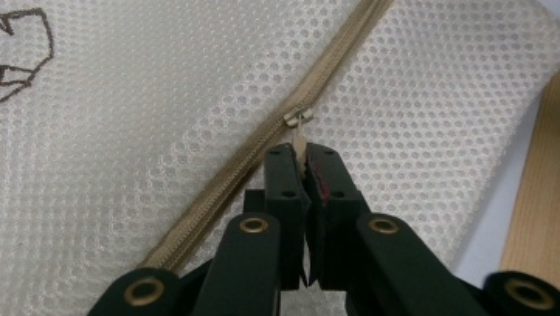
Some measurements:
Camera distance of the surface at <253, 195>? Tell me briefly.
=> Maybe 9.2 cm.
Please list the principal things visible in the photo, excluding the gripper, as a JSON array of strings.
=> ["zipper", "zipper slider with pull tab", "mesh fabric", "dark outlined drawing", "wood-coloured strip"]
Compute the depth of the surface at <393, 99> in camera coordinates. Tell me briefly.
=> Close to 14.1 cm.
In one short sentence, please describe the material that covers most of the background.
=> The background is mostly a white mesh fabric.
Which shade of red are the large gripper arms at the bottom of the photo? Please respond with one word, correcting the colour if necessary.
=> Black
